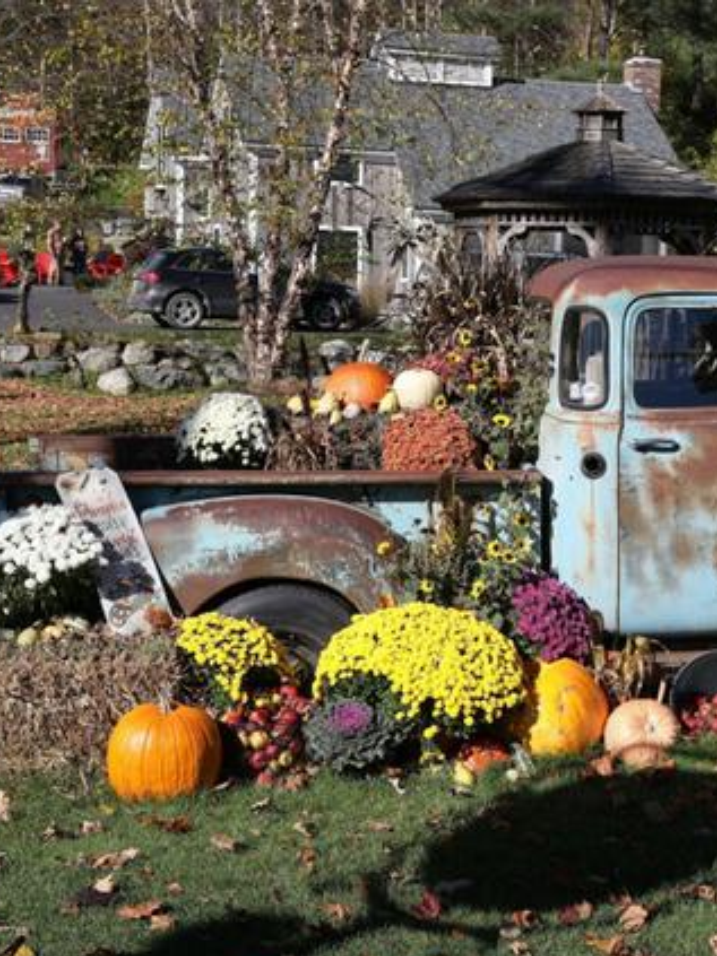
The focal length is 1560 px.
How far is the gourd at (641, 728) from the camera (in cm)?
628.9
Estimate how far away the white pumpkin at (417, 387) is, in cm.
749.2
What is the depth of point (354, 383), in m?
7.812
